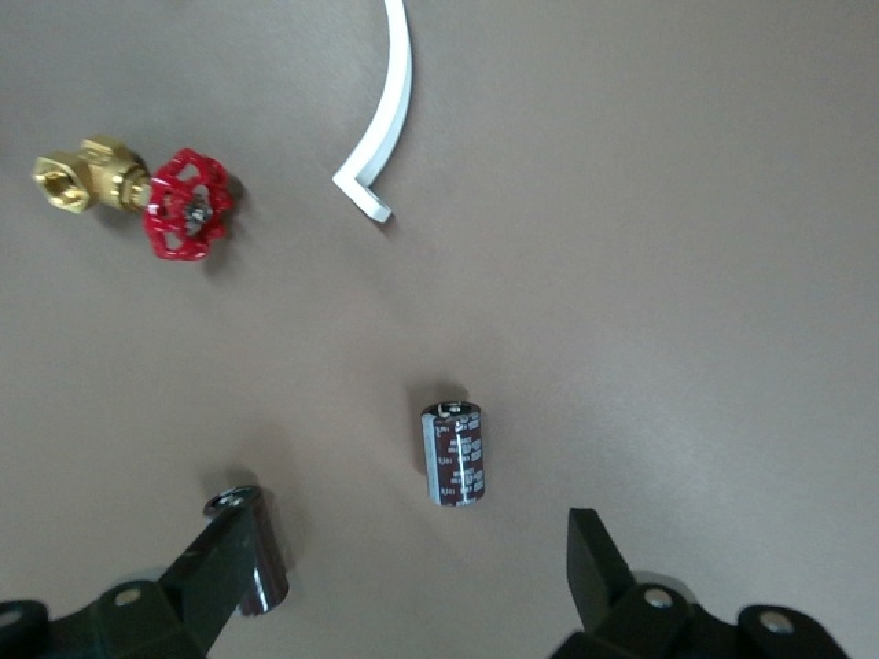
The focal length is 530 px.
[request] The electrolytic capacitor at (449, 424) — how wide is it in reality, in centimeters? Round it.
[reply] 3 centimeters
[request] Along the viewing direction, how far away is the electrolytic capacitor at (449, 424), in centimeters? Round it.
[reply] 26 centimeters
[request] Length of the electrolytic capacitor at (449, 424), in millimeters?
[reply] 51 millimeters
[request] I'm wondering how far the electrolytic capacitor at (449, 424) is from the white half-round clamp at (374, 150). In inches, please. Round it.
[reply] 5 inches
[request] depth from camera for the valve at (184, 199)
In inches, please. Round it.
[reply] 9 inches
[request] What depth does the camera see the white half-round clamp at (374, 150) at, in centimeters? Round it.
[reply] 24 centimeters
